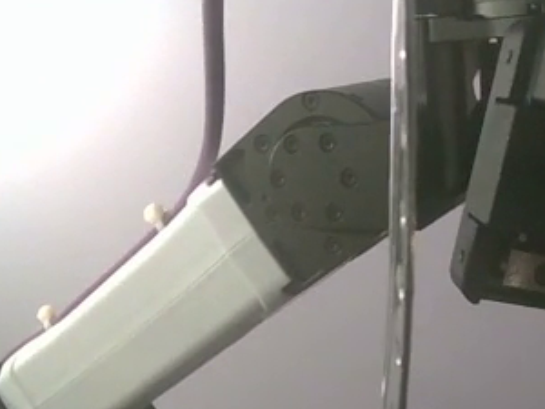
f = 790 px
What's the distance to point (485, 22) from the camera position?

I'd estimate 24.7 cm.

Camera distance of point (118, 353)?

Point (118, 353) sits about 34.8 cm away.

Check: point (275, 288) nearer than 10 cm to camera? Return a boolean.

False

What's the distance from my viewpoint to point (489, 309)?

It's about 67.3 cm away.

